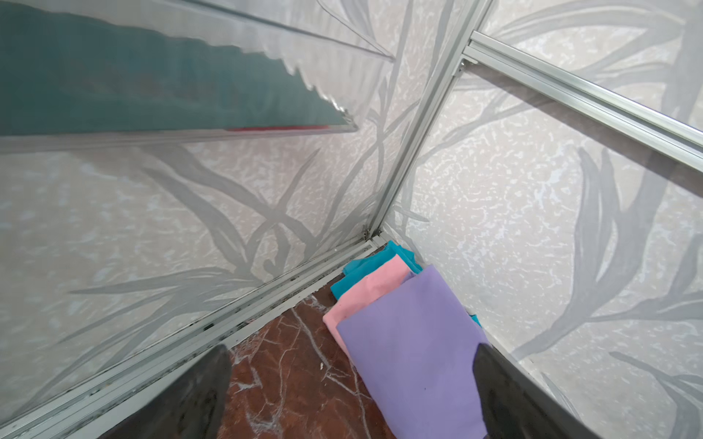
the surface at [415, 92] distance to camera - 0.427 m
sensor-to-surface at [325, 209] distance - 0.468 m
which farther the surface at [66, 254] vs the surface at [356, 349] - The surface at [356, 349]
distance from the surface at [65, 322] to the surface at [325, 209] - 0.349 m
the surface at [436, 324] observed depth - 0.388 m
depth to the surface at [65, 322] - 0.258 m
